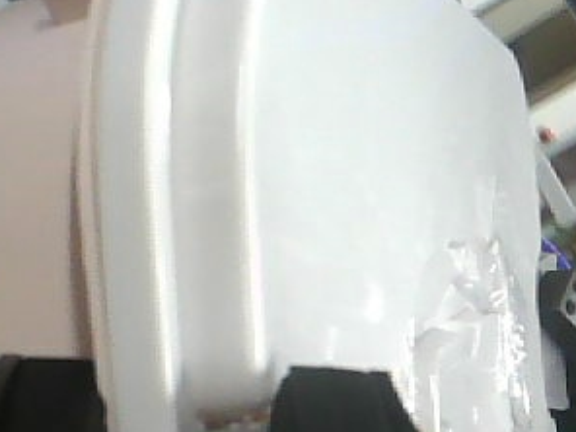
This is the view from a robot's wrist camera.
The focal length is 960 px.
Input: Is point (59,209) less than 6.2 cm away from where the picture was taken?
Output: no
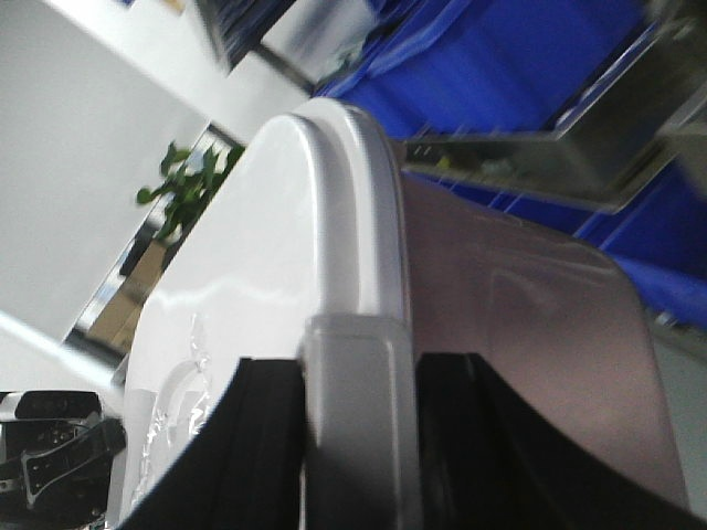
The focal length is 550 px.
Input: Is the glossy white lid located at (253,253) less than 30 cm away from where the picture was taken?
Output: yes
